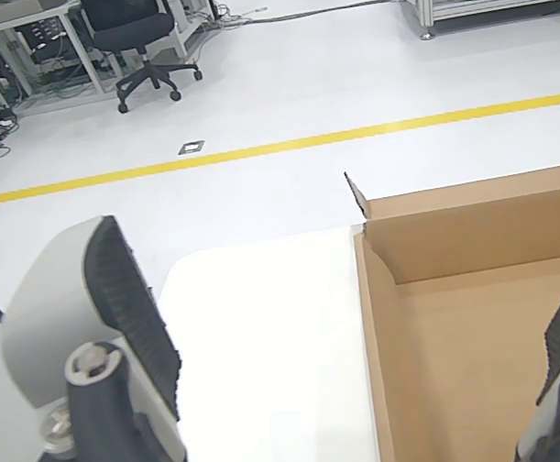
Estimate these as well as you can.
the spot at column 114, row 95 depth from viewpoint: 341 cm
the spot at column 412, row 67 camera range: 254 cm
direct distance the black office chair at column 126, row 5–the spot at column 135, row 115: 73 cm
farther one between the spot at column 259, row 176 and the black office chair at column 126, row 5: The black office chair at column 126, row 5
